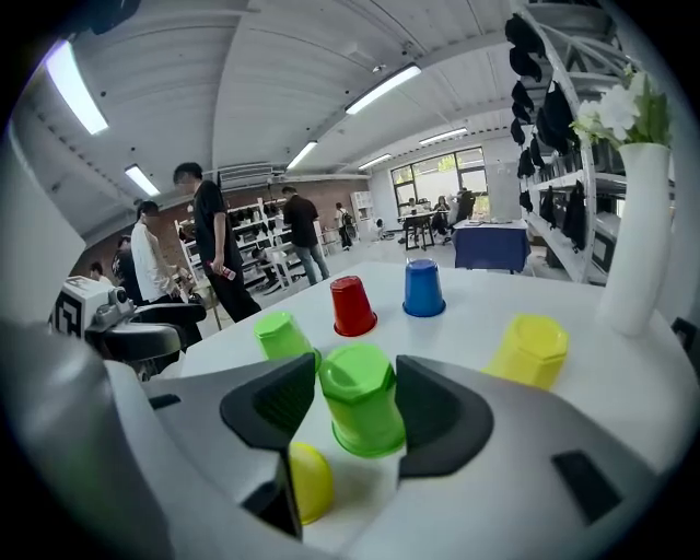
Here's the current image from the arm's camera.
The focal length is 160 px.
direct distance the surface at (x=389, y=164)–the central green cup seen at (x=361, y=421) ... 654 cm.
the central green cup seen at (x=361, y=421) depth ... 8 cm.
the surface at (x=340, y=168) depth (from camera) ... 487 cm.
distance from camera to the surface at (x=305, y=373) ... 8 cm.
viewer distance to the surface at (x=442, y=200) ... 399 cm.
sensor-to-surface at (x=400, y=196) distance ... 537 cm.
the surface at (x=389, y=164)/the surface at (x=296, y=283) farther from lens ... The surface at (x=389, y=164).
